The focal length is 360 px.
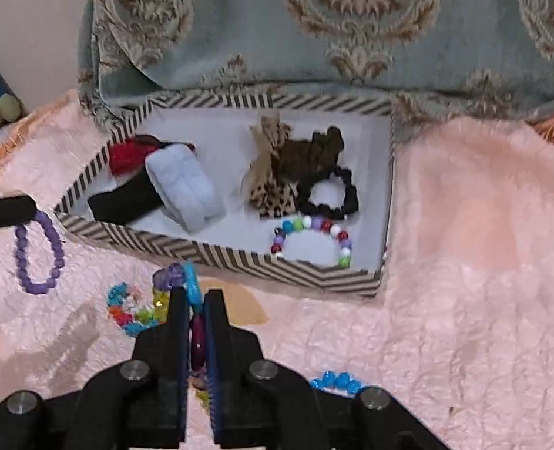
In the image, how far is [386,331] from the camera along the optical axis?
24.8cm

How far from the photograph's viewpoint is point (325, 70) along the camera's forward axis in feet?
1.370

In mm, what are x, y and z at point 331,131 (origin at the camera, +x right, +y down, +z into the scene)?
(59, -94, 360)

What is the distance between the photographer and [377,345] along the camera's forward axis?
241mm

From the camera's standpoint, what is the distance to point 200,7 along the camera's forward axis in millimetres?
418

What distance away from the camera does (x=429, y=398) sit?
20.6 cm

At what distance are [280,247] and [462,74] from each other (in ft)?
1.028

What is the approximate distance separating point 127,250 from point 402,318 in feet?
0.833

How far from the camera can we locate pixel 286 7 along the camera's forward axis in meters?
0.402

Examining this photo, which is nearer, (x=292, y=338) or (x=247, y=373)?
(x=247, y=373)

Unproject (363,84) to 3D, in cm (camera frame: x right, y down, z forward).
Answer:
(11.6, -17.1, 42.1)

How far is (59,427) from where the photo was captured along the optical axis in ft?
0.188

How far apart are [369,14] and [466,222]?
269 mm

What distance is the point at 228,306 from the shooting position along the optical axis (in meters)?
0.276

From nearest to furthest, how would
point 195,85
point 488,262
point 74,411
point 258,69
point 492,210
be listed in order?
point 74,411
point 488,262
point 492,210
point 258,69
point 195,85

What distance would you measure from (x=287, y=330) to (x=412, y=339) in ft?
0.307

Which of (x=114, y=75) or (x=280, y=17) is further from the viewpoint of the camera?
(x=114, y=75)

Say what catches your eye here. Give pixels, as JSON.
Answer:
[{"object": "multicoloured charm bracelet", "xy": [177, 278]}, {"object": "pink blanket", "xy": [500, 245]}, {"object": "purple bead bracelet", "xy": [39, 254]}, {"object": "blue bracelet", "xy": [338, 382]}]
